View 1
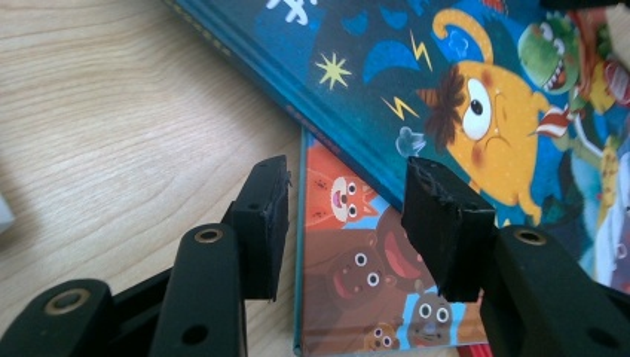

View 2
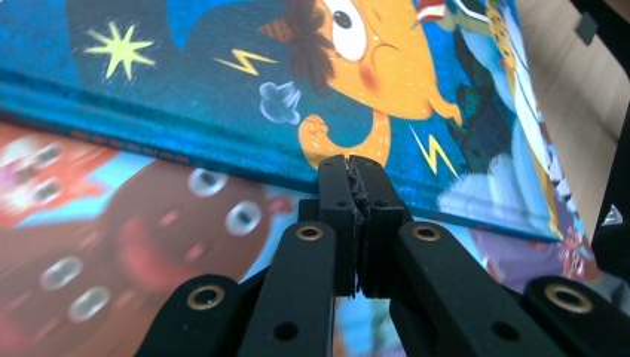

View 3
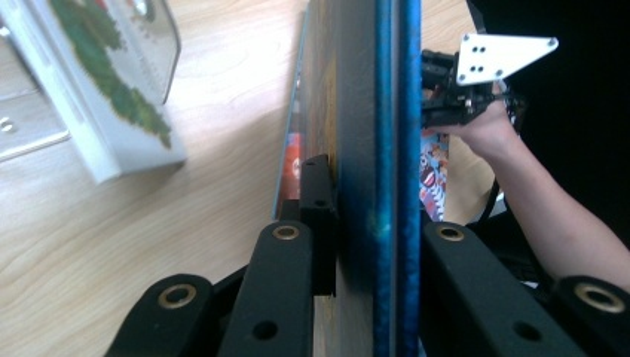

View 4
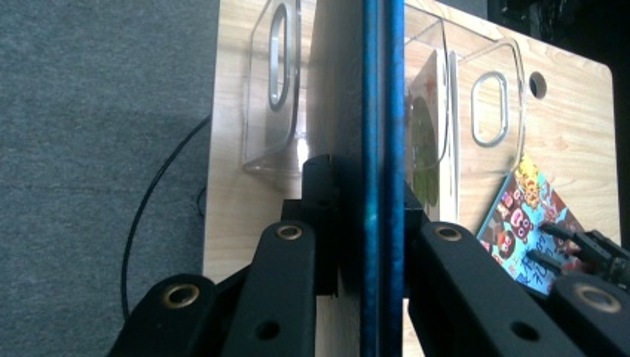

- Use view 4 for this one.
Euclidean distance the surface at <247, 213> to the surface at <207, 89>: 73 cm
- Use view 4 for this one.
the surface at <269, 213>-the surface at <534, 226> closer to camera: the surface at <269, 213>
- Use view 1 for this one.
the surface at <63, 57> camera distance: 13 cm
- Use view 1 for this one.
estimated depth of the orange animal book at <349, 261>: 13 cm
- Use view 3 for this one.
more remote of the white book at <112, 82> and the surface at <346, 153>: the white book at <112, 82>
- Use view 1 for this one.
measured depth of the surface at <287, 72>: 13 cm
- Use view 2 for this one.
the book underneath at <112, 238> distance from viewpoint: 9 cm
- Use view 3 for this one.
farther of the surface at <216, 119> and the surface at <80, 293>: the surface at <216, 119>
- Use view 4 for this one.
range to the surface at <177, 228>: 90 cm
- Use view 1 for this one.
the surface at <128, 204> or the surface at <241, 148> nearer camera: the surface at <128, 204>
